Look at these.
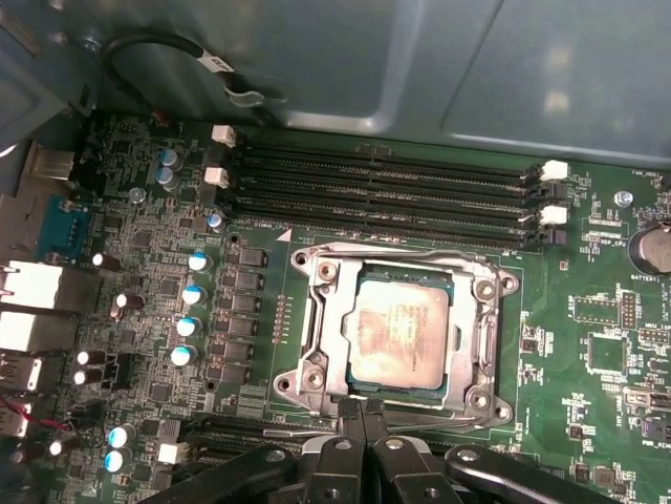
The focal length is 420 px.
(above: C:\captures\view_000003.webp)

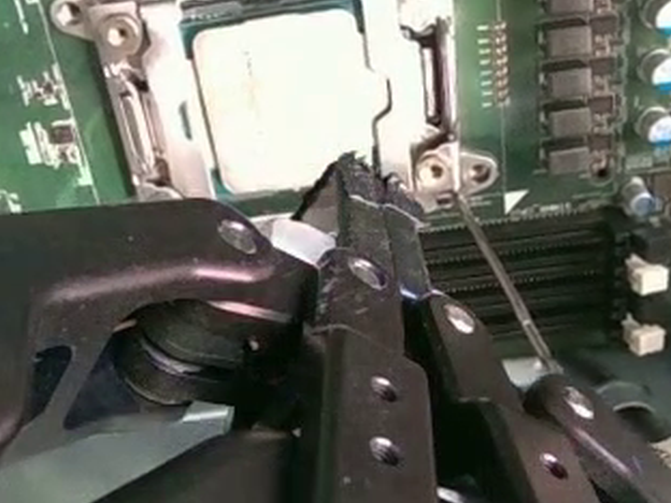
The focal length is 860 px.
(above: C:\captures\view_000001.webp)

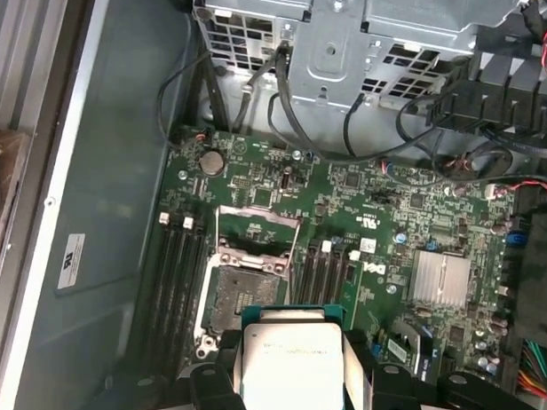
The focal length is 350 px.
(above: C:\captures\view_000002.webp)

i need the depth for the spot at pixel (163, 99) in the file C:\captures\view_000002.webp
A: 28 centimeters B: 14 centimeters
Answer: A
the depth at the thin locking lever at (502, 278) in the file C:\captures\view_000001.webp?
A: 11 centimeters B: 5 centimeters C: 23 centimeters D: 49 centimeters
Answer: C
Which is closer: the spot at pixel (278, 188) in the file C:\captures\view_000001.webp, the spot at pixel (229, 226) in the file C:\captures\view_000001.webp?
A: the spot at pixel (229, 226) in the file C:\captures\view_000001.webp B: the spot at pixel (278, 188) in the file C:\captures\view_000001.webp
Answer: A
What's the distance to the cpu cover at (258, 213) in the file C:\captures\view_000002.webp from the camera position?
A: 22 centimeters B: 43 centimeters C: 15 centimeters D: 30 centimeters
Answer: D
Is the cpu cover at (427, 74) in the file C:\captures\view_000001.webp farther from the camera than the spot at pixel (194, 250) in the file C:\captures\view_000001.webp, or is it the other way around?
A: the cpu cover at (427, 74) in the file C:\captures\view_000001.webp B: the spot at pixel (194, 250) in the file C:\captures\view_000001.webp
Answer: A
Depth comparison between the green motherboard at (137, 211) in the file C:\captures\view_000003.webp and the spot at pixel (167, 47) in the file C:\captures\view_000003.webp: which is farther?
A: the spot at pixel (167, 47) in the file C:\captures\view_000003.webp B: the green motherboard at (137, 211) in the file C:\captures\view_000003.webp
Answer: B
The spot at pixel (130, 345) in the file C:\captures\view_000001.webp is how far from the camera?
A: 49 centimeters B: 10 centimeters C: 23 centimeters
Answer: B
